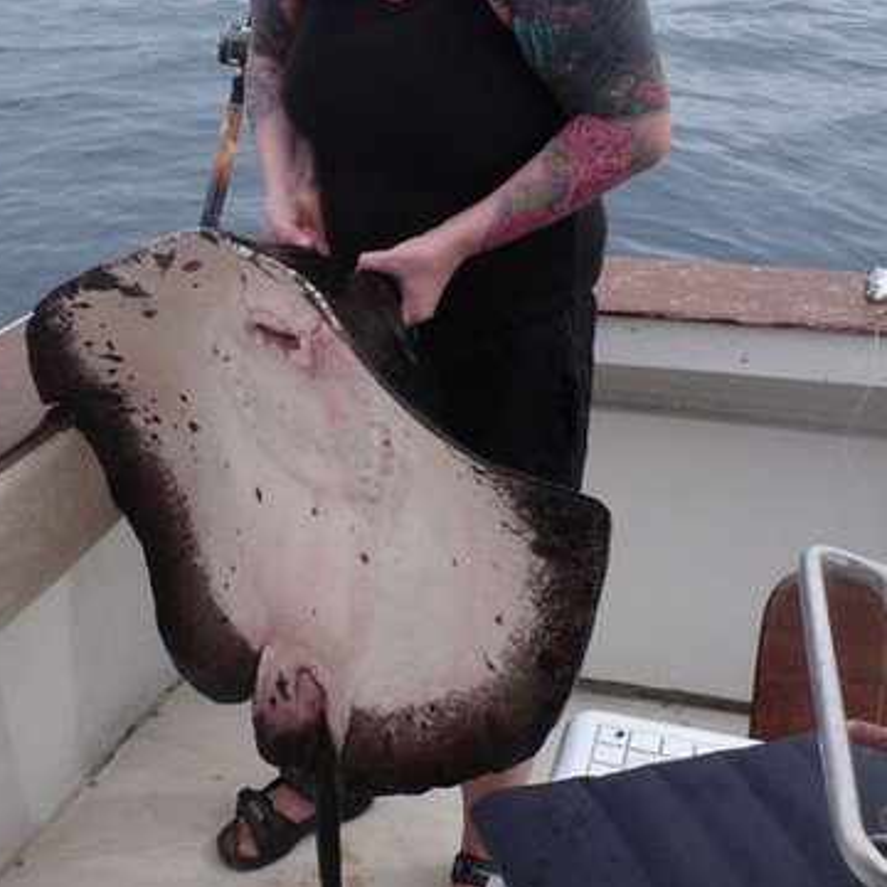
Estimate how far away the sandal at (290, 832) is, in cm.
212.6
